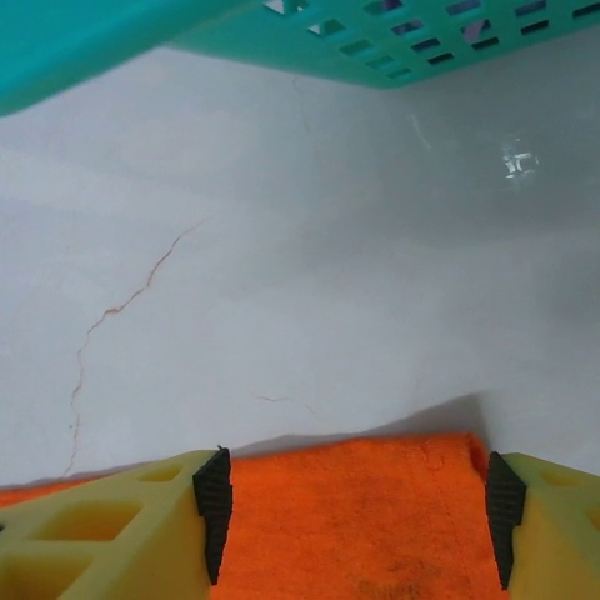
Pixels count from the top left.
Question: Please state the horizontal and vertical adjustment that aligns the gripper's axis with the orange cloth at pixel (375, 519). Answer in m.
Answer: 0.005 to the right and 0.054 down

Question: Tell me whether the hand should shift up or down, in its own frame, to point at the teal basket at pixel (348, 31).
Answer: up

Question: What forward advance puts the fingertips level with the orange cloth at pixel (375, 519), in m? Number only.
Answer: 0.034

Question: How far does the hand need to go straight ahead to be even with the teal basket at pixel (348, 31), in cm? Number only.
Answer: 3.8

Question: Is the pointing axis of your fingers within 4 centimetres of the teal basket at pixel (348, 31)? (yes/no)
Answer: no

